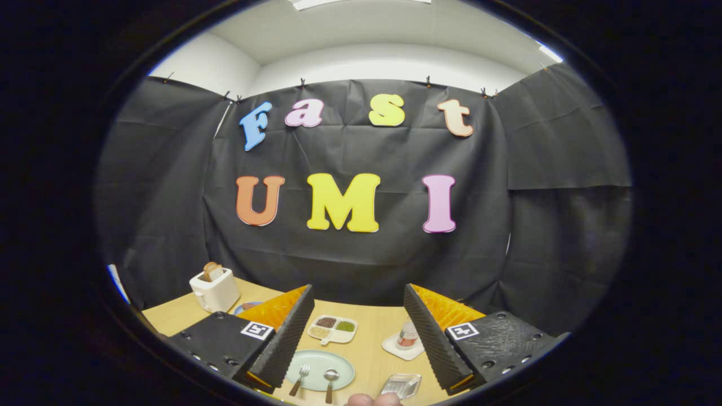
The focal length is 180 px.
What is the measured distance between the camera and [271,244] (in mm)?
823

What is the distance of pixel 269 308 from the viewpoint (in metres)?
0.089

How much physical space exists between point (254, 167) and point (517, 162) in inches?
56.96

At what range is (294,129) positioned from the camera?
2.885 ft

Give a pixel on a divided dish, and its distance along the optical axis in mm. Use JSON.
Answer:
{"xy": [333, 329], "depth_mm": 463}

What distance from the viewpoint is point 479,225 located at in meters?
0.768

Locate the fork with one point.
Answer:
(303, 373)

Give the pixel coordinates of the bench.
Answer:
(369, 344)

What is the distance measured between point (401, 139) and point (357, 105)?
0.358 meters

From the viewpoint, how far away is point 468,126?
838 millimetres

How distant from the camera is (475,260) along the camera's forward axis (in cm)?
75.1

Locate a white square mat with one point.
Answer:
(391,347)

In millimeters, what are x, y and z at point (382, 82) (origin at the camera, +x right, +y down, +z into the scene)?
(102, -915, 897)

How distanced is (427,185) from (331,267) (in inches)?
25.10

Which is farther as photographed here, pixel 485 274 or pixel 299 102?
pixel 299 102

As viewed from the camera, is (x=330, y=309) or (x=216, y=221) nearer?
(x=330, y=309)

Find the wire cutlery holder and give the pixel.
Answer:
(401,385)

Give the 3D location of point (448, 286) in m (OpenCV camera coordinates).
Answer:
(0.415, 0.462, 0.771)

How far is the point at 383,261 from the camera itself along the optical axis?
79.9 centimetres

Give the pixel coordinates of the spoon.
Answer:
[330,376]

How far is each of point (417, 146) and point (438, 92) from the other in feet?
1.802

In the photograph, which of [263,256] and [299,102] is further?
[299,102]

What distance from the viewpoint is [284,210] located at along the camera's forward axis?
2.754ft
